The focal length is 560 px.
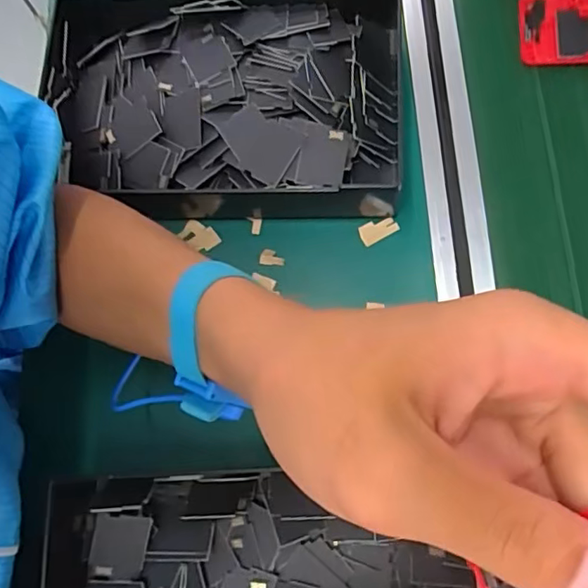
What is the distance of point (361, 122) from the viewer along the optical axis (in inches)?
14.69

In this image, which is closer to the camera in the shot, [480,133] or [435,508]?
[435,508]

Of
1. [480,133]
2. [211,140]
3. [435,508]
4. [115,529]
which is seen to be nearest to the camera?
[435,508]

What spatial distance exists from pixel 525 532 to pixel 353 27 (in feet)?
1.20

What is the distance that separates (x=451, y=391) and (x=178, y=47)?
356 millimetres

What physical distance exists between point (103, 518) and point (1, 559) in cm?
5.5

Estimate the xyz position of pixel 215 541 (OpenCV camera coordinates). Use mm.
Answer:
(-46, 148, 336)

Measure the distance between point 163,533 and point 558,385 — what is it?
28.1 cm

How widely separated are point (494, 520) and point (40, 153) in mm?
270

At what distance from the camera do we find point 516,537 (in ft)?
0.42

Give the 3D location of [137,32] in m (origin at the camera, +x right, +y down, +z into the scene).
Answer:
(-0.113, -0.191, 0.408)

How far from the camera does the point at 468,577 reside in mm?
314

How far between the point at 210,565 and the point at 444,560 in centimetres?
13.7

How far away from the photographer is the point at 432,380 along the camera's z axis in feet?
0.48

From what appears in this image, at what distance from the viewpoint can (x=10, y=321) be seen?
298 millimetres

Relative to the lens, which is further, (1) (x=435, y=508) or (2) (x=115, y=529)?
(2) (x=115, y=529)

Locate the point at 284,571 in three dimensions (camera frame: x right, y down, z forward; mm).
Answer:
(-5, 164, 331)

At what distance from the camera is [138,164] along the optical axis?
1.266ft

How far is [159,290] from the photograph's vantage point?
26.3 centimetres

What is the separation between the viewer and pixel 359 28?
15.61 inches

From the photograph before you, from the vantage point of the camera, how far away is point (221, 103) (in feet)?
1.24

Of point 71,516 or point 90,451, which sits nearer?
point 71,516

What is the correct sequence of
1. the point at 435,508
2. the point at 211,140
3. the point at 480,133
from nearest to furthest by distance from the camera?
the point at 435,508 < the point at 211,140 < the point at 480,133
